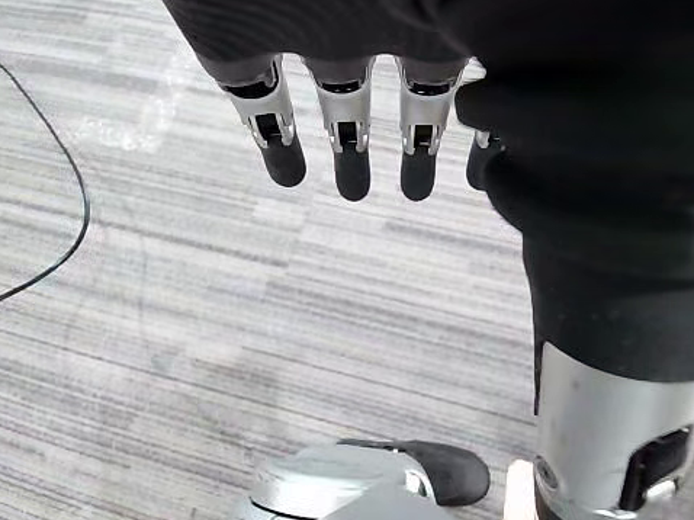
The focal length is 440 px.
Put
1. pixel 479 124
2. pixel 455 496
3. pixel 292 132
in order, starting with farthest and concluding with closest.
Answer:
pixel 455 496, pixel 292 132, pixel 479 124

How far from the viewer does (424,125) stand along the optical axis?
16.7 cm

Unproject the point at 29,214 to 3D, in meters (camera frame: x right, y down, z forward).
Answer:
(-0.521, -0.072, 0.796)

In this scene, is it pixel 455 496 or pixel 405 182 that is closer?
pixel 405 182

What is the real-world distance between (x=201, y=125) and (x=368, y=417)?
570mm

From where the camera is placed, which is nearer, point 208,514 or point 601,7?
point 601,7

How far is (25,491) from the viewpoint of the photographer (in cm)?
60.2

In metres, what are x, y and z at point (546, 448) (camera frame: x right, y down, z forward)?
(0.044, 0.041, 0.088)

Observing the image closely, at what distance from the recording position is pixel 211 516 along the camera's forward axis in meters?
0.554

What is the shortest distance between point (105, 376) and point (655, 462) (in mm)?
724

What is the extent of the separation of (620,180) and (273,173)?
15.1cm

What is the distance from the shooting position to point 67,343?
2.266 ft

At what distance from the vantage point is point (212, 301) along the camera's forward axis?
26.85 inches

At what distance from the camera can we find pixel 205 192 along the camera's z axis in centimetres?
75.4

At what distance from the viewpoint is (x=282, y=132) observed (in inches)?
6.37

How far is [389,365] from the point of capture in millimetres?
605

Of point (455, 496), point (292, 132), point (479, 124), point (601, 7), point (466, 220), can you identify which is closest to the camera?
point (601, 7)

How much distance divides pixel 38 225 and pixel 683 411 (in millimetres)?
914

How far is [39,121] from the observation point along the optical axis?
2.842 feet

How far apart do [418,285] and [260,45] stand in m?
0.570

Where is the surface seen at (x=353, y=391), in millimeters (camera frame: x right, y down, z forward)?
(9, 183, 597)

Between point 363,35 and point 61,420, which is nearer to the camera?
point 363,35

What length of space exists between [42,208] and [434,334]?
2.231 feet
